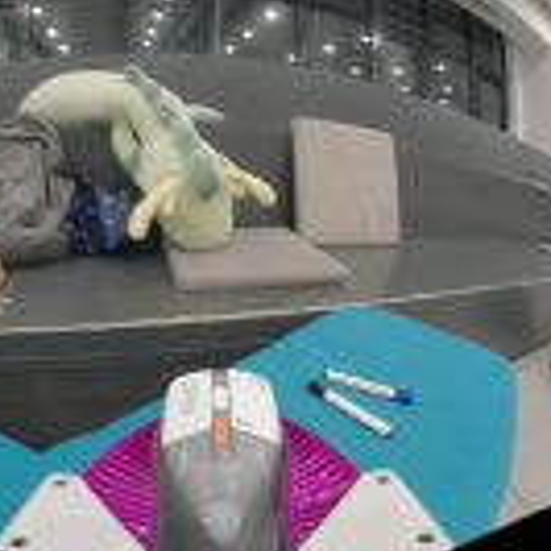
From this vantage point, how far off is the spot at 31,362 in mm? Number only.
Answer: 578
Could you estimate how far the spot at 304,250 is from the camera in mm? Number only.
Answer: 1083
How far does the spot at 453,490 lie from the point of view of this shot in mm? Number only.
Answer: 331
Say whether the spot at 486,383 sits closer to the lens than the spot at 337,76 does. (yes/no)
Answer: Yes.
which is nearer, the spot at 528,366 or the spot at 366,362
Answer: spot at 366,362
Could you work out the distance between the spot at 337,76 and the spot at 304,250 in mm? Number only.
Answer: 1306
